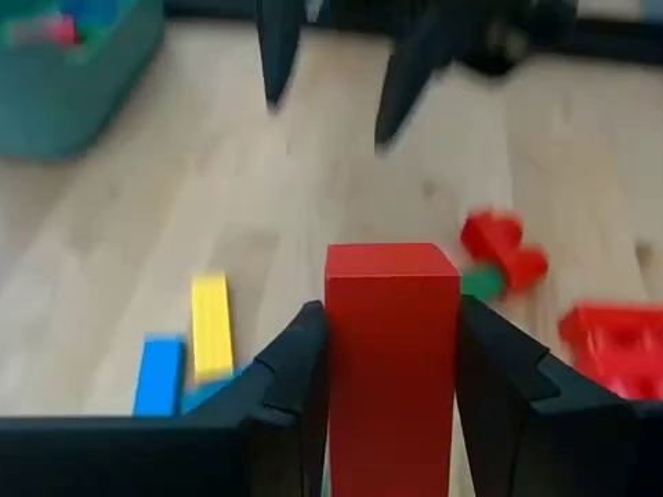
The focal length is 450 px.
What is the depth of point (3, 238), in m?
0.347
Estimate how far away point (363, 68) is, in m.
0.479
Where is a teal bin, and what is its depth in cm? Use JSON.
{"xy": [21, 101], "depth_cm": 33.2}
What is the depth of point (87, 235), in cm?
35.0
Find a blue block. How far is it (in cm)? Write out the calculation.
Location: (162, 363)
Edge pixels: (140, 373), (182, 380)
Size in pixels = sqrt((182 - 140)**2 + (380 - 373)**2) = 43 px
Physical size ~ 2.6 cm
Distance from the camera = focal length * physical size / size in pixels = 450 * 2.6 / 43 = 27.2 cm
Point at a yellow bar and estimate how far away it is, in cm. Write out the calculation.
Location: (212, 333)
Edge pixels: (194, 328), (230, 326)
Size in pixels = sqrt((230 - 194)**2 + (328 - 326)**2) = 36 px
Physical size ~ 2.4 cm
Distance from the camera = focal length * physical size / size in pixels = 450 * 2.4 / 36 = 30.0 cm
